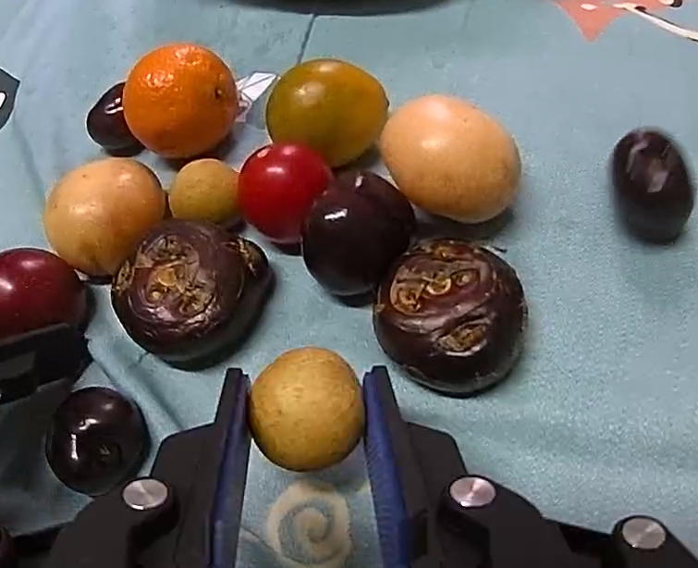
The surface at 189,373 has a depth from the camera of 7 inches.
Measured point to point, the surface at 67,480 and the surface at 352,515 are 3 inches apart.
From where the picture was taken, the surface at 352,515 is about 5 inches away.
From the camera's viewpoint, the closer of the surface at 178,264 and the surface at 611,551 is the surface at 611,551.
